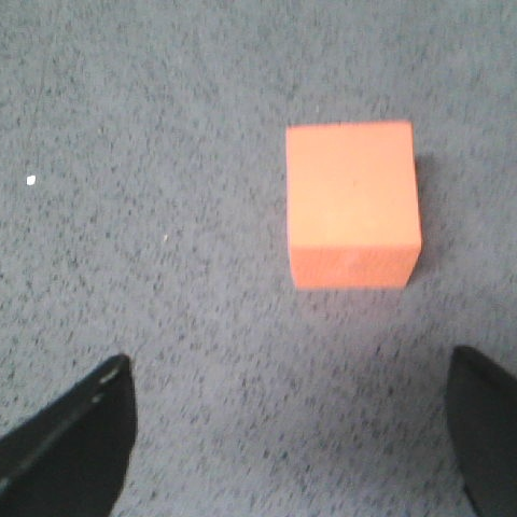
forward distance from the gripper tips along the gripper's axis to the orange cube ... 12.9 cm.
the orange cube left or right of hand ... Right.
